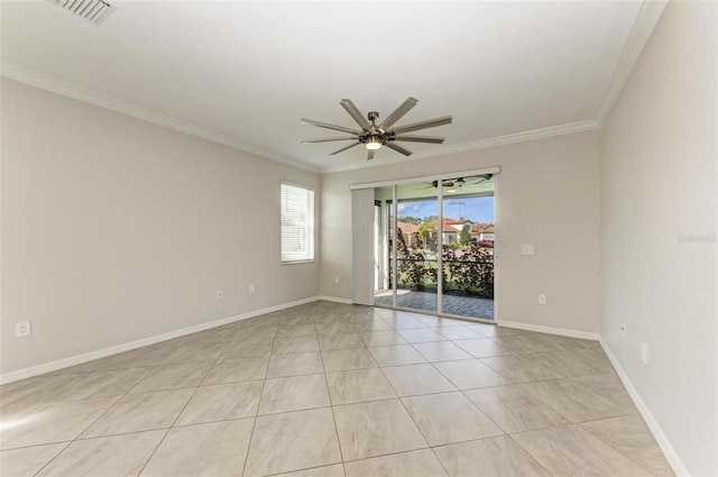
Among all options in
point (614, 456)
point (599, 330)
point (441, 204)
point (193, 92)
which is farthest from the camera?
point (441, 204)

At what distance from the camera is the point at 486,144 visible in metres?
4.28

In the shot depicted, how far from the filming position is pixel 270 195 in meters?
4.95

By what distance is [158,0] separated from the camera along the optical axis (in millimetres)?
1805

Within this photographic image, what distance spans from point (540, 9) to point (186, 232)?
4143 mm

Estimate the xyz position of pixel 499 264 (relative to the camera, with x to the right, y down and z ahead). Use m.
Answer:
(2.05, 0.38, 4.24)

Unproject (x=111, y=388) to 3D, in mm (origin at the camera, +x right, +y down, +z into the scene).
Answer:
(-2040, 1240, 2406)

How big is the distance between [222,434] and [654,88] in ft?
11.7

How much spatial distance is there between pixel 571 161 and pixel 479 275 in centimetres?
198

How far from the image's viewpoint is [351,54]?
230cm

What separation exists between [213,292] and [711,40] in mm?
4834

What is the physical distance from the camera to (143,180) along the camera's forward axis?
337 cm

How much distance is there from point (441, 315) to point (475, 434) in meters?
2.87

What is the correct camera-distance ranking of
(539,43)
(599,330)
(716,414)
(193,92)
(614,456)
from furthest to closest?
(599,330) > (193,92) > (539,43) > (614,456) > (716,414)

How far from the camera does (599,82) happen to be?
2717mm

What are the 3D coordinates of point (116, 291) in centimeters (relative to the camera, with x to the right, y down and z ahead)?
(-263, 57, 316)

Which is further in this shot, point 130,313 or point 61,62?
point 130,313

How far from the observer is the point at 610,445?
1.74 metres

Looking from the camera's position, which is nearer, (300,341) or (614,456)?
(614,456)

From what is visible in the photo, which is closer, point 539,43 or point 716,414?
point 716,414

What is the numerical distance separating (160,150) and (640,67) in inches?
185

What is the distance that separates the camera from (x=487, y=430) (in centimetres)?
187

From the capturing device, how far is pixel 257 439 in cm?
181
